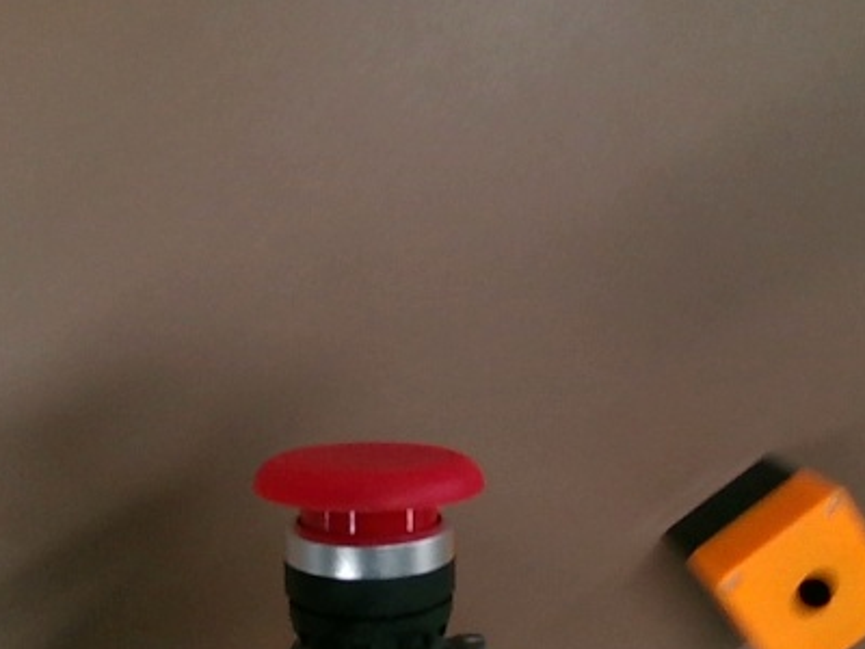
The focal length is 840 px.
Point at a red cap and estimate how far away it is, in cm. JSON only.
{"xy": [360, 494], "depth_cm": 13.4}
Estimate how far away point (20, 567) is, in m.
0.41
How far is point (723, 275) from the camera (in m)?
0.42
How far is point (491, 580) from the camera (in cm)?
44.4
